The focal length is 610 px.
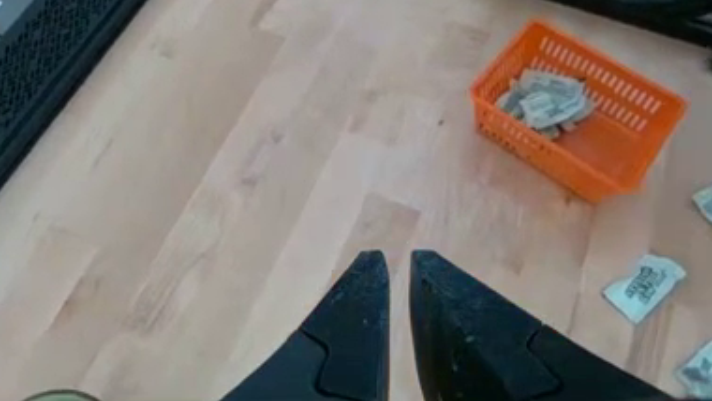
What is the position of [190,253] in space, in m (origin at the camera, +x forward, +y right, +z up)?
(0.508, -0.139, -0.044)

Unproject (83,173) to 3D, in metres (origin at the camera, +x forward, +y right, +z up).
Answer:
(0.536, -0.245, 0.025)

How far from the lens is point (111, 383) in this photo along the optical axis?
0.461m

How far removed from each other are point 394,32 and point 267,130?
17.4 cm

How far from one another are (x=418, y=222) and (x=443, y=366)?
44.3 cm

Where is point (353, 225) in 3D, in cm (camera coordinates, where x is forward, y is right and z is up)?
(52.3, -0.3, -2.1)

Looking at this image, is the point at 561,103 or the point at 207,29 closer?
the point at 561,103

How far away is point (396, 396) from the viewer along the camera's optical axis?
0.462m

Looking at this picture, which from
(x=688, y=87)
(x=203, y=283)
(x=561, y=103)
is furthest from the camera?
(x=688, y=87)

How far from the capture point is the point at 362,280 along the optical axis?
93 mm

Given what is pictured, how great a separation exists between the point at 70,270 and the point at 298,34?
31.3cm

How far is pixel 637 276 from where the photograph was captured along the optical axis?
0.508 metres

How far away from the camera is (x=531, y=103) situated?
0.548 meters

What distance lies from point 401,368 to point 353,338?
16.34 inches

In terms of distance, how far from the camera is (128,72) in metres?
0.586

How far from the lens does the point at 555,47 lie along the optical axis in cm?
56.0

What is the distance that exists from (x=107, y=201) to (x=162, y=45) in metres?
0.177

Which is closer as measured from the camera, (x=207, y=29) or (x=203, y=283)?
(x=203, y=283)

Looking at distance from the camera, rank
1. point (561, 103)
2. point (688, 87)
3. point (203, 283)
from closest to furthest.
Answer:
point (203, 283) → point (561, 103) → point (688, 87)

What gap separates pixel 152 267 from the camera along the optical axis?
1.645 feet

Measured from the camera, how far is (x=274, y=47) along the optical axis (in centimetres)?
60.6

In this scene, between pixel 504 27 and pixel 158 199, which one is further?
pixel 504 27

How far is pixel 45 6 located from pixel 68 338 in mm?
730
